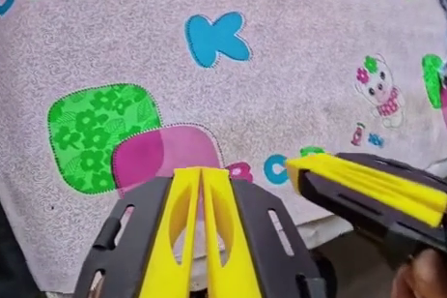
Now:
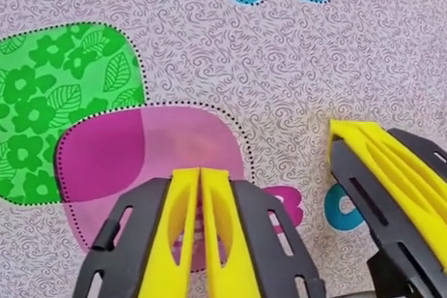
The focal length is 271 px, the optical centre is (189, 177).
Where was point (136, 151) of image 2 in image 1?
[159, 153]
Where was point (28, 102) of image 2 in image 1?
[92, 130]
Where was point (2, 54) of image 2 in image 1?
[72, 103]
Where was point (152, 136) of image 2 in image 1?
[167, 144]
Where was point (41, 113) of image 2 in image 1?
[100, 137]
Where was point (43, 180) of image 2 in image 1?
[104, 176]
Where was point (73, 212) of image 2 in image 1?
[124, 193]
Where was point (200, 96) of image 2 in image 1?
[189, 119]
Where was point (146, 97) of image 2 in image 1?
[161, 122]
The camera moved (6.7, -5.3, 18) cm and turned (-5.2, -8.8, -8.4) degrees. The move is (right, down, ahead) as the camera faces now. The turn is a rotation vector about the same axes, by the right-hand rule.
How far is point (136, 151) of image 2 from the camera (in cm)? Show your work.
Match in image 1: (159, 153)
Lens distortion: small
With the camera's turn undone = (159, 153) rotated by (5.2, 8.8, 8.4) degrees = (206, 127)
Shift in x = 206 - 136 = 70 px
Pixels from centre = 206 - 189 = 17 px
Depth = (focal length * move right - pixels from centre * move ahead) / shift = (271 * 6.7 - 17 * 18) / 70 = (1815.7 - 306) / 70 = 1509.7 / 70 = 21.6 cm
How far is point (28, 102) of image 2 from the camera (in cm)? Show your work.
Match in image 1: (92, 130)
Lens distortion: too large to triangulate
Depth by eye ≈ 19.8 cm
